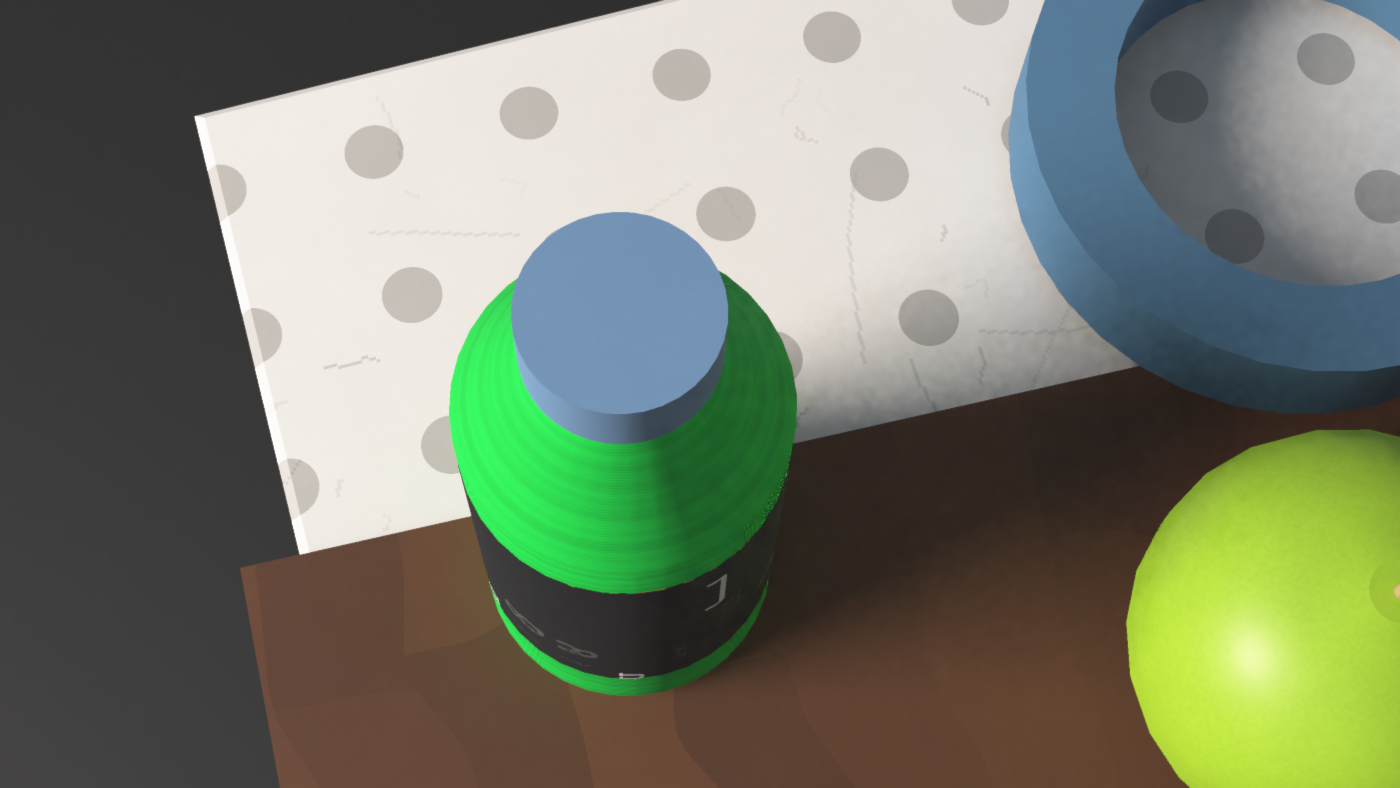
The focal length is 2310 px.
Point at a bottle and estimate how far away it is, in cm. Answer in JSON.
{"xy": [624, 454], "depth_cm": 33.0}
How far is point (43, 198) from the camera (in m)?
1.120
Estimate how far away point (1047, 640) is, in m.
0.434
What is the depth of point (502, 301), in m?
0.354
